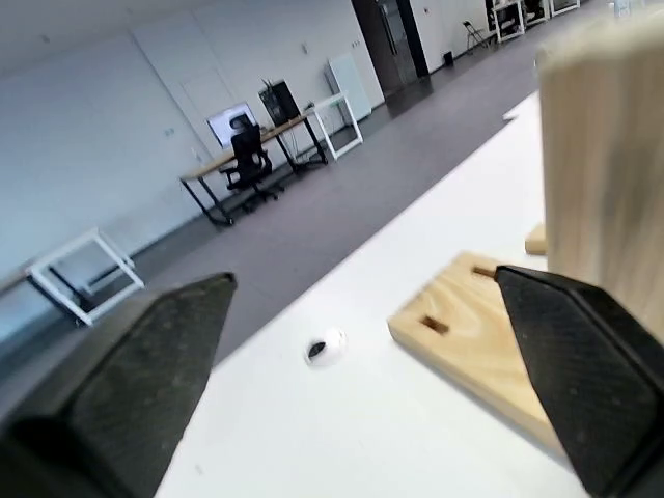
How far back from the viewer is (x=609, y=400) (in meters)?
0.057

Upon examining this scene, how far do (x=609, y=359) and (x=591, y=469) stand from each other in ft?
0.080

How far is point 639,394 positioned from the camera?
51 millimetres

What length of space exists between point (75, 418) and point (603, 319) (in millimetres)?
90

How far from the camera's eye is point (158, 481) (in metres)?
0.062

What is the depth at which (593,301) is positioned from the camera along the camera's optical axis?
0.064 metres

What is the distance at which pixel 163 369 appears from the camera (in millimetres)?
64

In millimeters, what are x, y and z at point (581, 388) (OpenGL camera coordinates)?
(48, -25, -64)

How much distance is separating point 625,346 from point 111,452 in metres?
0.090

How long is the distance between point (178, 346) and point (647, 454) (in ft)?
0.293

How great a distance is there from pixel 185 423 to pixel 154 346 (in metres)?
0.022

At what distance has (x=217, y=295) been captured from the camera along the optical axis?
87 millimetres

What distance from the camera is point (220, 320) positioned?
0.088m

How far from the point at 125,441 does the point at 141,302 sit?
2.5 cm

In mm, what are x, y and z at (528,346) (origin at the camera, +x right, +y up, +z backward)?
(49, -21, -83)

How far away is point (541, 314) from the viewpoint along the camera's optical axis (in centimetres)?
7.6

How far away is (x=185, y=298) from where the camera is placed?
0.235 feet

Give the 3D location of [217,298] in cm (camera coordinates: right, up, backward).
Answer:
(-3.5, -0.9, -8.7)
